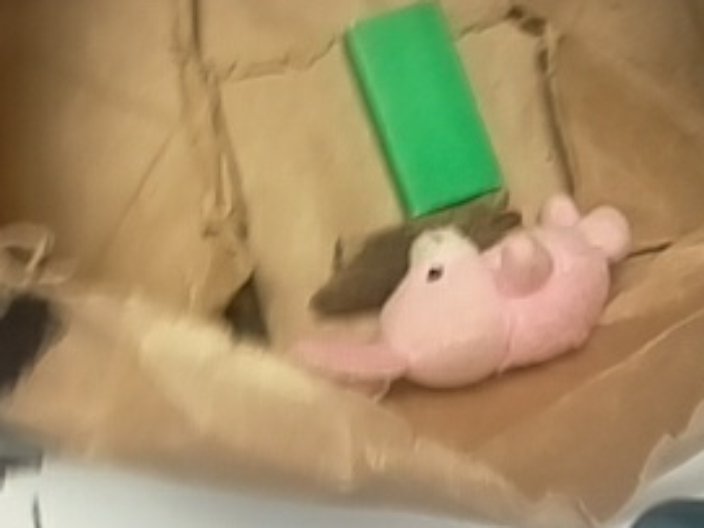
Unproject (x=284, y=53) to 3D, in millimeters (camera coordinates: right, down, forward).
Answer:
(-21, -67, 272)

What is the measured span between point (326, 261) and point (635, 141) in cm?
10.3

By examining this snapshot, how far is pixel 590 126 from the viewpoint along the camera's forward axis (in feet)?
0.895

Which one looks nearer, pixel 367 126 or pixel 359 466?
pixel 359 466

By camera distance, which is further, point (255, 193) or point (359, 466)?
point (255, 193)

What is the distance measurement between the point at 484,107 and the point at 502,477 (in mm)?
165

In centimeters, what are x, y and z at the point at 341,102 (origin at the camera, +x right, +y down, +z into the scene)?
(-0.3, -5.1, 27.2)

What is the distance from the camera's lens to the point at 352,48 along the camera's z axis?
26.4 centimetres

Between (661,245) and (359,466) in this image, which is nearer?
(359,466)

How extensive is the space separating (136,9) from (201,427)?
17.2cm

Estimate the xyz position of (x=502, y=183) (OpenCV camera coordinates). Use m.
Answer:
(0.045, -0.024, 0.262)

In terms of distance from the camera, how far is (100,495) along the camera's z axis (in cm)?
25.2

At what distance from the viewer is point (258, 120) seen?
269 mm

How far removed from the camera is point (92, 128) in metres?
0.263

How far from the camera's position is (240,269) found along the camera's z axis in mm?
260

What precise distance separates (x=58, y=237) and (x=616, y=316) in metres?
0.168

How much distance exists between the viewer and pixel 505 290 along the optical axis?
0.754 feet

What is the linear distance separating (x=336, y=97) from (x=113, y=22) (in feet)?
0.246

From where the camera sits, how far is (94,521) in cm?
25.1

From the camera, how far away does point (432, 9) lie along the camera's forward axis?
26.5 cm

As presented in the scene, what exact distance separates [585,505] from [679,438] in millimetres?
20
